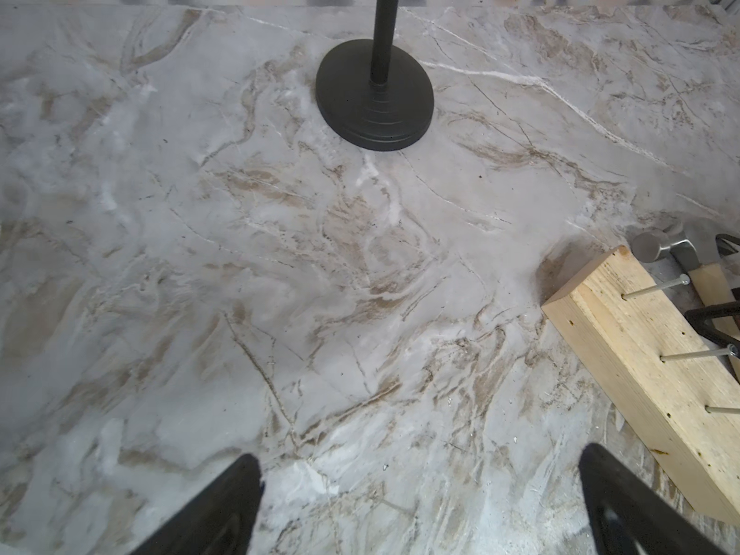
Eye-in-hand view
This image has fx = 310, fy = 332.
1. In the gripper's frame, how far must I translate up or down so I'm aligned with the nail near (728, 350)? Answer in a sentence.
It's 50 mm down.
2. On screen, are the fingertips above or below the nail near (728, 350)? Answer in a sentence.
In the picture, the fingertips are below the nail near (728, 350).
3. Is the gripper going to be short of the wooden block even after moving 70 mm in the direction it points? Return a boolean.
True
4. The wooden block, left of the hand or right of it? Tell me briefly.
My answer: right.
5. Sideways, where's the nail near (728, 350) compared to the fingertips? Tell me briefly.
Probably 232 mm right.
